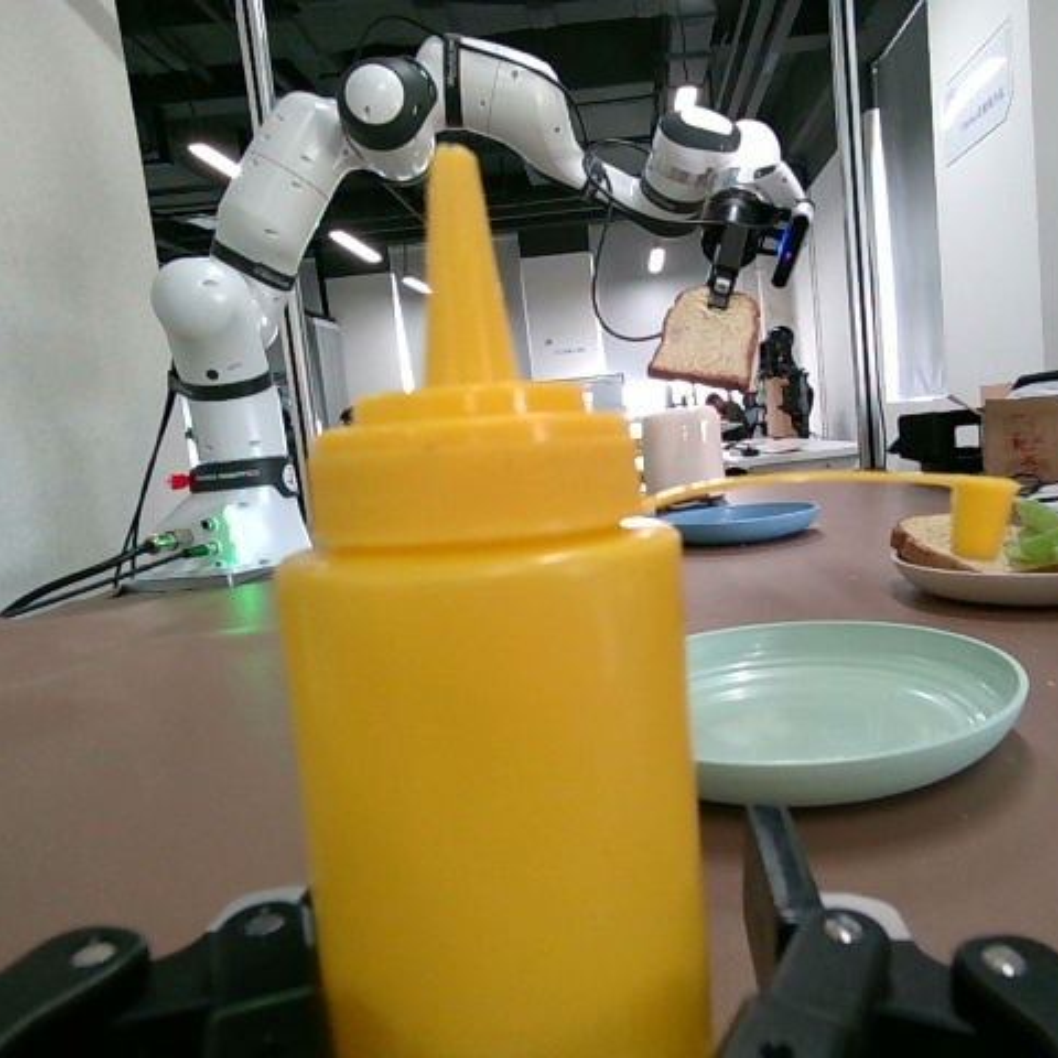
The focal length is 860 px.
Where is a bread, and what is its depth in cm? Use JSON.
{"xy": [920, 538], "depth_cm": 64.8}
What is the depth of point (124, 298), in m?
1.475
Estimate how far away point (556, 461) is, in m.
0.084
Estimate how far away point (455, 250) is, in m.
0.092
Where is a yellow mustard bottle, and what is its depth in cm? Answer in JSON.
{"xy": [483, 600], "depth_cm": 7.8}
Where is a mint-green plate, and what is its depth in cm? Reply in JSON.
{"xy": [812, 710], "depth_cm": 39.8}
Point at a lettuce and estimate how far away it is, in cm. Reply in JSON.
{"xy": [1052, 538], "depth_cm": 57.7}
